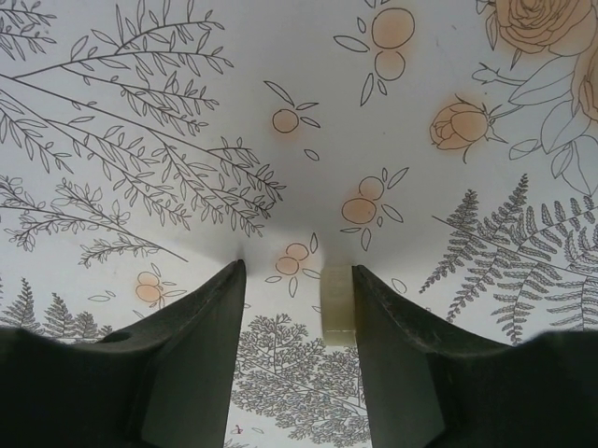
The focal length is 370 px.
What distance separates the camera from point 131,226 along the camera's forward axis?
0.461 feet

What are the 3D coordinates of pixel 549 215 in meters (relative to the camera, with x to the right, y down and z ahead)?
(0.096, -0.003, 0.140)

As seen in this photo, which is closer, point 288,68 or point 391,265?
point 288,68

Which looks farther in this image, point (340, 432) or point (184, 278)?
point (340, 432)

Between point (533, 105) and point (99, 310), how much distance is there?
0.19 m

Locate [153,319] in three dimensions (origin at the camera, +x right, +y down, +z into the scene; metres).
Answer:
(-0.035, 0.023, 0.087)

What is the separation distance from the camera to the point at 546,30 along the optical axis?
109 mm

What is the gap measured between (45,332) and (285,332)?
0.364 ft

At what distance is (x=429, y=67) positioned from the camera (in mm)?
113

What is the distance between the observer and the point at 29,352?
1.43 inches

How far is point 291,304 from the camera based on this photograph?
0.16 meters

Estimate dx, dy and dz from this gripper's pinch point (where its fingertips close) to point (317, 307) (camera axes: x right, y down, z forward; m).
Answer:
(0.009, 0.018, 0.013)

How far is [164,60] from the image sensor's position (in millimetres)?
112

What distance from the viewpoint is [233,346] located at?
12.2 centimetres

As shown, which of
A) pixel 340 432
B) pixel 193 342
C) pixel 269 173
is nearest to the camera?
pixel 193 342

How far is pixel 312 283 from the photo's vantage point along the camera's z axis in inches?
6.09

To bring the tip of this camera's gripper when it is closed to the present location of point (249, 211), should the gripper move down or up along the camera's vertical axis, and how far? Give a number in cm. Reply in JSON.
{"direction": "up", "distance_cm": 2.3}

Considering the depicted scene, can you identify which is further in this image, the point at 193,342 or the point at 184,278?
the point at 184,278

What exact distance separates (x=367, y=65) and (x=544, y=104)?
0.197 feet

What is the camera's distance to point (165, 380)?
6.3cm

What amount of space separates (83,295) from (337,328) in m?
0.11

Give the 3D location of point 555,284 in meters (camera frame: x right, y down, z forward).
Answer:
(0.110, 0.027, 0.157)

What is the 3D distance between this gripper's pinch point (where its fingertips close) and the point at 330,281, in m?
0.01

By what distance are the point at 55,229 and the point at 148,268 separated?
0.04 metres

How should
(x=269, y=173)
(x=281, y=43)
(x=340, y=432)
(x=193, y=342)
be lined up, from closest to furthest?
(x=193, y=342) < (x=281, y=43) < (x=269, y=173) < (x=340, y=432)

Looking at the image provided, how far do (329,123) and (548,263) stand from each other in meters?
0.11

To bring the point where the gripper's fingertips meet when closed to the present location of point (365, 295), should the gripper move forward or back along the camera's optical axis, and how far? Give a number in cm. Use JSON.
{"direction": "back", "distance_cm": 3.5}
